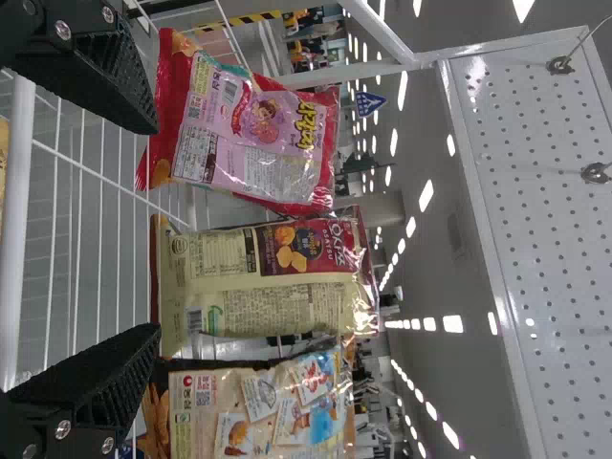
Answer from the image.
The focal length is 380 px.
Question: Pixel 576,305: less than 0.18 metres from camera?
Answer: no

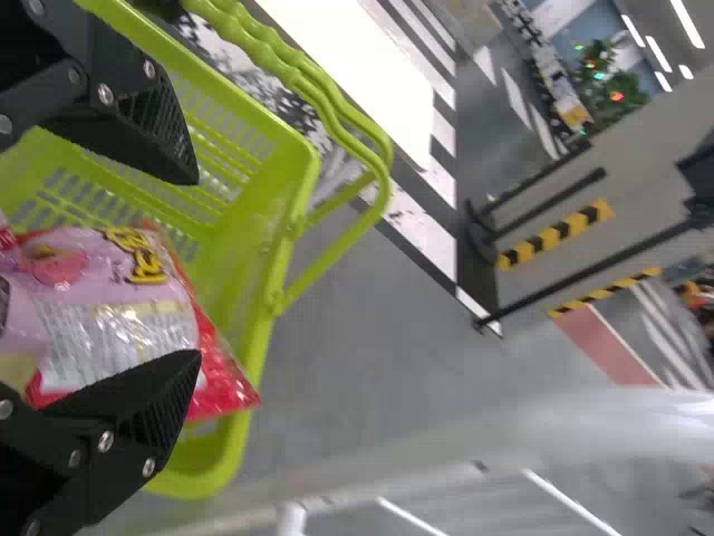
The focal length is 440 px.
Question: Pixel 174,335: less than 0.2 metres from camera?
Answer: no

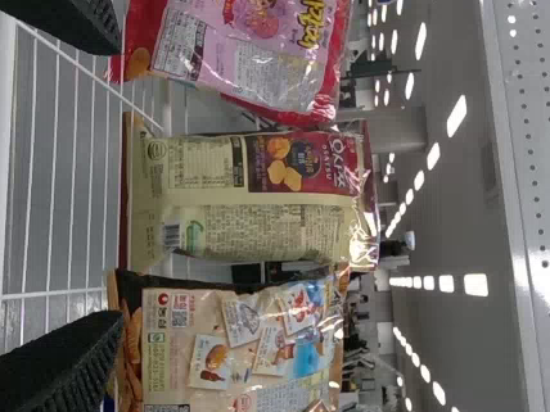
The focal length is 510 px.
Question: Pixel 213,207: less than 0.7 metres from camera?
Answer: yes

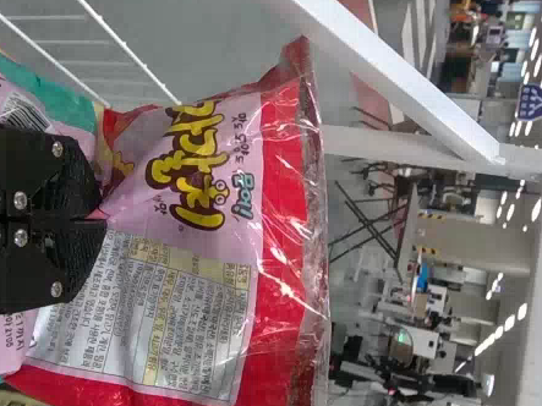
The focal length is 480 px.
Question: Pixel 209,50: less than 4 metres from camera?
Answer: yes

